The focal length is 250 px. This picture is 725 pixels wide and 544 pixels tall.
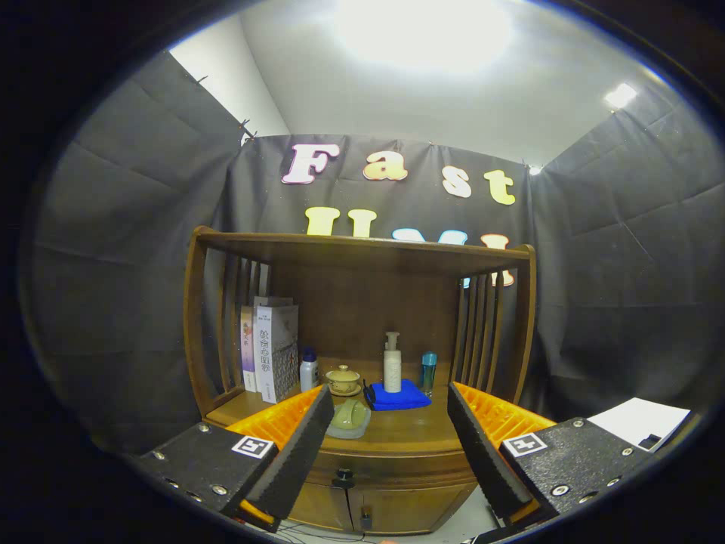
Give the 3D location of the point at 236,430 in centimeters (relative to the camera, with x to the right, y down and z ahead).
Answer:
(-5.9, 7.8, 7.6)

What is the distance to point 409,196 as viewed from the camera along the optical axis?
43.15 inches

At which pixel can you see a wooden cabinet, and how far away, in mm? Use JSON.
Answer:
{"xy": [359, 363], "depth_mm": 631}

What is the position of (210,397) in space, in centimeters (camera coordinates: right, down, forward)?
(-29.3, 25.9, 33.5)

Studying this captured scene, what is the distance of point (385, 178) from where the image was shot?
1118mm

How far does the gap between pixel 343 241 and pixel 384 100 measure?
2435mm

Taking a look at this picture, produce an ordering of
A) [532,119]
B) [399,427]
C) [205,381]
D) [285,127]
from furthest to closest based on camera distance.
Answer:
[285,127] > [532,119] > [399,427] > [205,381]

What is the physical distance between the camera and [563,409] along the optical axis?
61.5cm

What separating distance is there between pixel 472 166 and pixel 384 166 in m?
0.50

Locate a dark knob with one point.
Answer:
(344, 477)

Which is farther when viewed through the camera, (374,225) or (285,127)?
(285,127)

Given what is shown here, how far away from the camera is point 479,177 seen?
1.15 meters

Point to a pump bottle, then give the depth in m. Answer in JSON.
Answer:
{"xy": [393, 364], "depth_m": 0.548}

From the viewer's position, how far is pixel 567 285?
2.679 feet

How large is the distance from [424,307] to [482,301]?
0.20m

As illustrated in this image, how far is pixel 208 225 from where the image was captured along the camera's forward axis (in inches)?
38.54

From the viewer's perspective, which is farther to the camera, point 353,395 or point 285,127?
point 285,127

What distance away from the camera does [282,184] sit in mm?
1100

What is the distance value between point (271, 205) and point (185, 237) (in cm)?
43.9

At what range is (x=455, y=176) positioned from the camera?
113.6 cm
